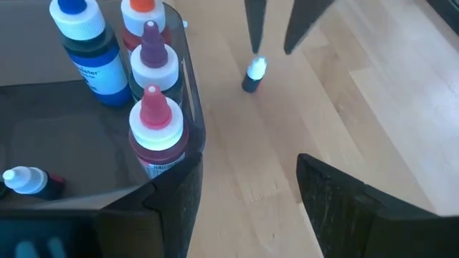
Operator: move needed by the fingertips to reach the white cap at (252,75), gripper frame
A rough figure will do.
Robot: 13 mm to the right, 23 mm up and 149 mm forward
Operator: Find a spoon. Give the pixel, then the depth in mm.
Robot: This image doesn't seem to have a spoon in it.
